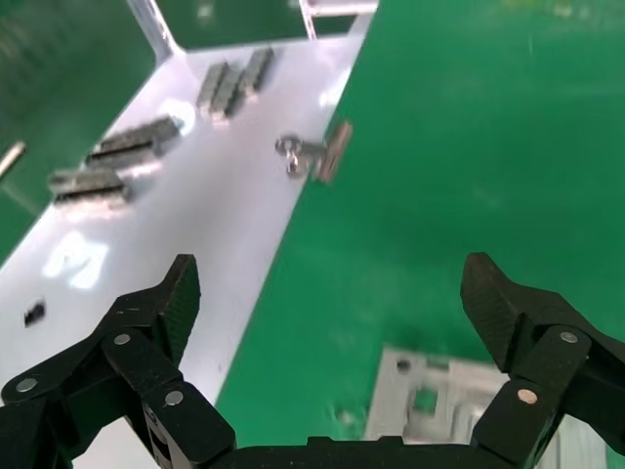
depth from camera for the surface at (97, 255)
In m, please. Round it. 0.52m from the camera.
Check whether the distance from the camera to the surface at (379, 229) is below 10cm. No.
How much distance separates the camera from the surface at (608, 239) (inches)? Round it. 11in from the camera.
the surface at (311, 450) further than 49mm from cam Yes.
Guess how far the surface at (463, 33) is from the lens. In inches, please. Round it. The depth is 17in.
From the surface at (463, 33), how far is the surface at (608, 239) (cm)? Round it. ~27cm
